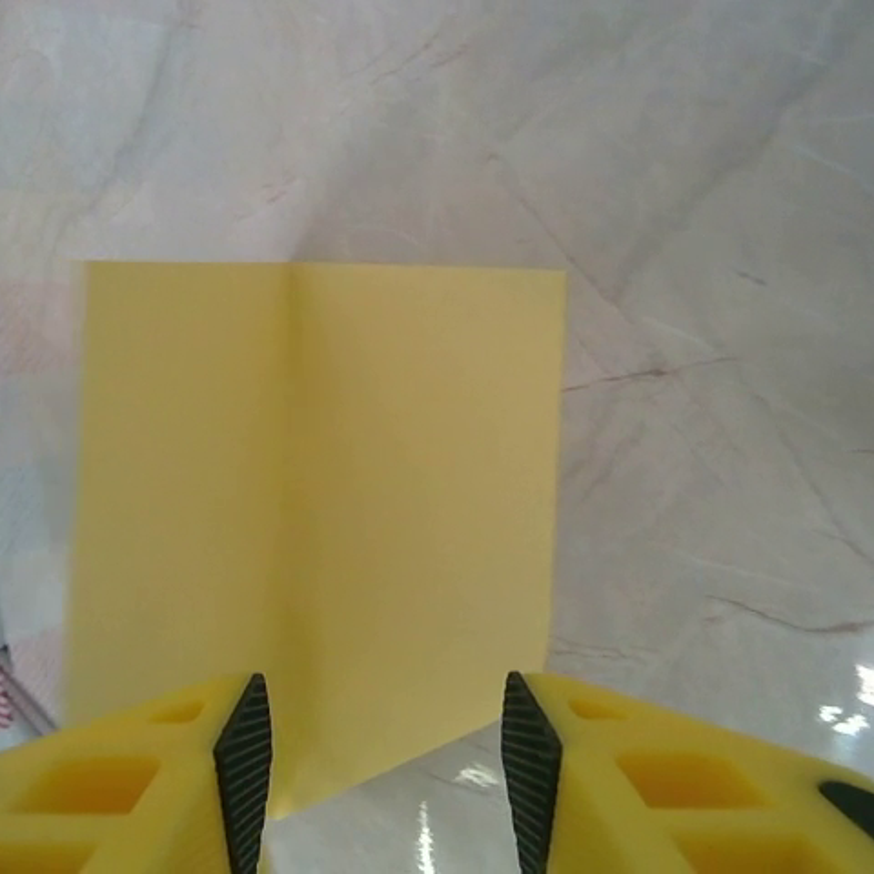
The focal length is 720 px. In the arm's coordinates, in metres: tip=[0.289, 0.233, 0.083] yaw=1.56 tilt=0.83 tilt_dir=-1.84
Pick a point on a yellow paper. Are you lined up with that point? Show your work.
Yellow paper: pixel (319, 450)
Where the gripper would land, going straight down: (658, 541)
Error right in the picture ≈ -0.100 m
Error up in the picture ≈ 0.001 m
Picture right, in the arm's axes = (cos(yaw), sin(yaw)) = (cos(1.56), sin(1.56)) = (0.011, 1.000)
Picture up, in the arm's axes = (-sin(yaw), cos(yaw)) = (-1.000, 0.011)
Move = error right * picture right + error up * picture up = -0.100 * (0.011, 1.000) + 0.001 * (-1.000, 0.011) = (-0.002, -0.100) m
New position = tip + move = (0.289, 0.233) + (-0.002, -0.100) = (0.287, 0.133) m
Length of the move = sqrt((-0.002)^2 + (-0.100)^2) = 0.100 m
Lined up (within 0.02 m)? 0.100 >= 0.02, so no
